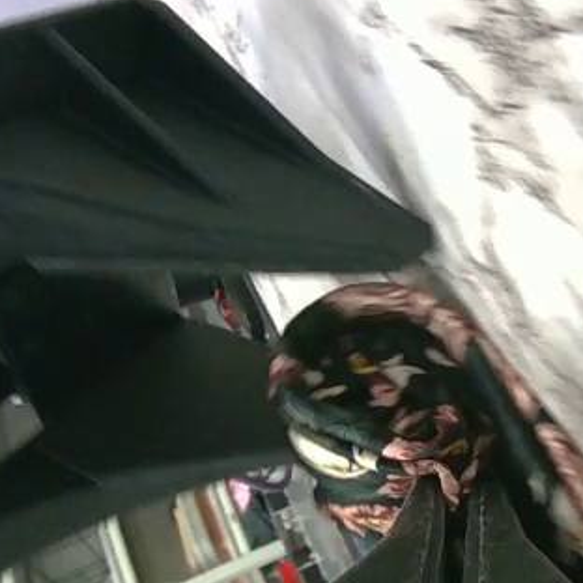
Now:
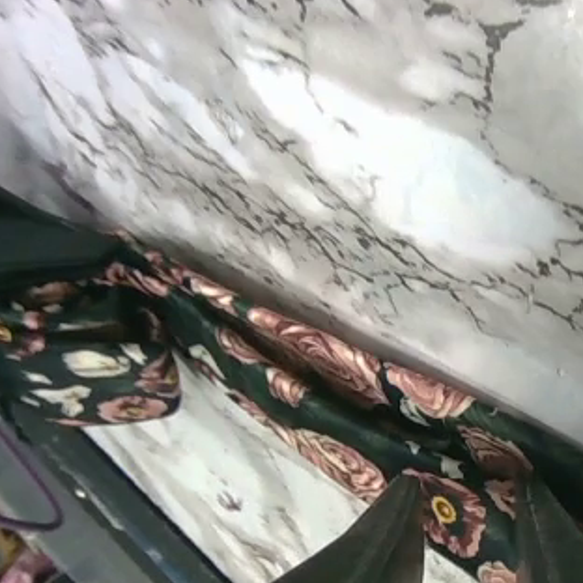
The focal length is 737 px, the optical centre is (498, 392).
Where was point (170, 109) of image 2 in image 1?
out of view
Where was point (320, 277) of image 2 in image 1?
out of view
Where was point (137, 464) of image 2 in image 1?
hidden
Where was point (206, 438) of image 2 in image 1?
hidden
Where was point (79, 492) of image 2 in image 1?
hidden
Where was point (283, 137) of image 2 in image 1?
out of view
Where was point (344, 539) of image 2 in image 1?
on the gripper
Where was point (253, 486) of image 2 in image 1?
out of view
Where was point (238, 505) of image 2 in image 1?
out of view
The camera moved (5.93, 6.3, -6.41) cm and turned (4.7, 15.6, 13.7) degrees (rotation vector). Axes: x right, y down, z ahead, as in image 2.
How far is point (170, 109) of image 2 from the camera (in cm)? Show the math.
Match in image 1: out of view, so can't triangulate
Depth ≈ 16.7 cm
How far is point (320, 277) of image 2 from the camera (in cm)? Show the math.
Match in image 1: out of view, so can't triangulate
Depth ≈ 16.4 cm
